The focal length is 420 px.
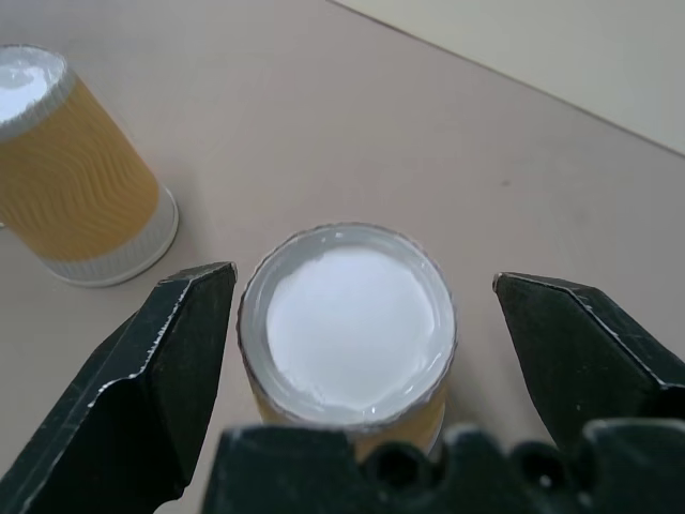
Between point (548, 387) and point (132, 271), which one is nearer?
point (548, 387)

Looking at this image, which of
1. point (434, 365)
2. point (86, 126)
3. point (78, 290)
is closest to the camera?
point (434, 365)

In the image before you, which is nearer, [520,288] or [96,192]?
[520,288]

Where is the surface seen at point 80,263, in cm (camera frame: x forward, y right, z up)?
(17.9, -11.0, -0.4)

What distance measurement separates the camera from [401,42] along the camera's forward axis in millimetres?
286

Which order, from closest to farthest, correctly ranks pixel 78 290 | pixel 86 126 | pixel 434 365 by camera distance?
pixel 434 365
pixel 86 126
pixel 78 290

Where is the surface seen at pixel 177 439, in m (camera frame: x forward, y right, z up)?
(0.065, -0.025, -0.028)

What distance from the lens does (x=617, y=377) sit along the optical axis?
0.06m

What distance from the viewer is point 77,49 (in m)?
0.29

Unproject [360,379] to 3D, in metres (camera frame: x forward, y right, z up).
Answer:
(0.088, 0.004, -0.026)

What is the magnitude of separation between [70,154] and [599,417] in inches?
6.78

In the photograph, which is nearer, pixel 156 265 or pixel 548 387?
pixel 548 387

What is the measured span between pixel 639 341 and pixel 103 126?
0.18 meters

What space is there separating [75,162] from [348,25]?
8.70 inches

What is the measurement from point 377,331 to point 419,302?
0.039 ft

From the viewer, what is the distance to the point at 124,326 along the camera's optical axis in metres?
0.07

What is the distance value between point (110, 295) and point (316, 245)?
0.13m

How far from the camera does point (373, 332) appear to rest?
0.310 feet

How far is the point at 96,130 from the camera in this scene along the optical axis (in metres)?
0.15

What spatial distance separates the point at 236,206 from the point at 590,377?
0.576 ft

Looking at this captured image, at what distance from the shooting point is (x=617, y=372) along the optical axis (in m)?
0.06

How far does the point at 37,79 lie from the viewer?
14.0cm

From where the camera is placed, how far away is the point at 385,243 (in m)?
0.11
